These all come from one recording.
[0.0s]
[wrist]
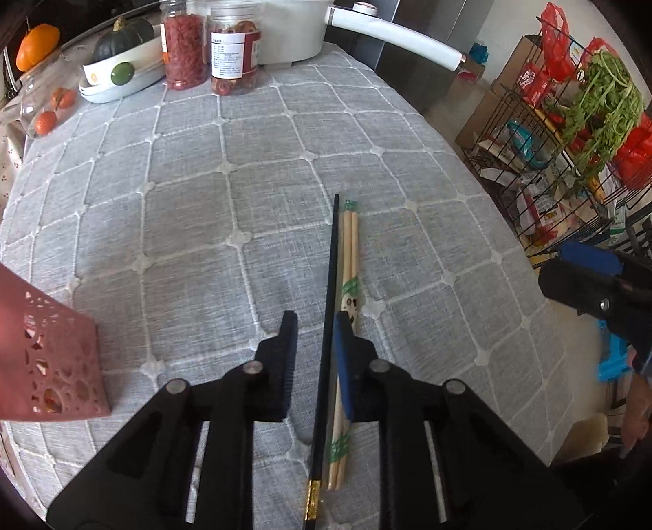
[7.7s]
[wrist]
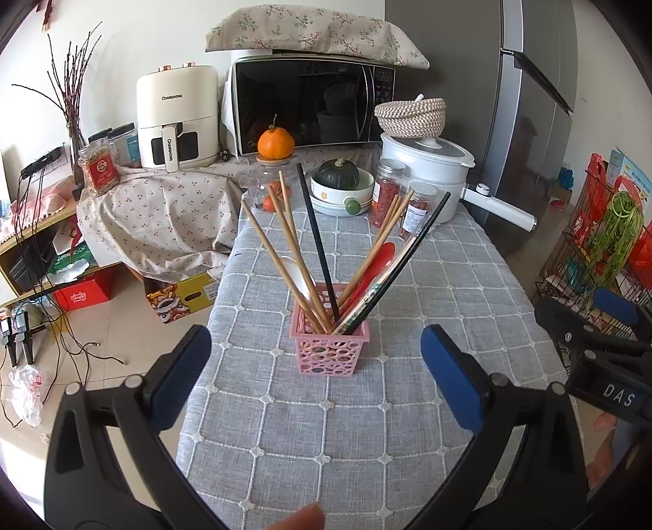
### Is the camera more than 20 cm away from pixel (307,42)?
yes

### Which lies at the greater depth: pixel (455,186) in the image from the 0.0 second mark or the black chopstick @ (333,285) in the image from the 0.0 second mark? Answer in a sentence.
Pixel (455,186) in the image from the 0.0 second mark is more distant.

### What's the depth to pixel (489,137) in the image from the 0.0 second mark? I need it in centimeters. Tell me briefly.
Depth: 40.5 cm.

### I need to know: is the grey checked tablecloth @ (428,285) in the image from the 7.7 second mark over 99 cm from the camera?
no

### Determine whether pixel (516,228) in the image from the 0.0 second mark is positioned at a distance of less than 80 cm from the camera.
yes

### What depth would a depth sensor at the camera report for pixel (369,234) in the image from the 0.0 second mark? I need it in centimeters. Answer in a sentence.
The camera is 18.1 cm from pixel (369,234) in the image from the 0.0 second mark.

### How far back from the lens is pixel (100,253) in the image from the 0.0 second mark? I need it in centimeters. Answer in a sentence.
It's roughly 13.7 cm from the lens.

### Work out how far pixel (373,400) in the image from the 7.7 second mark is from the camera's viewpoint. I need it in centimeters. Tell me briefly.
26.2 cm or so.

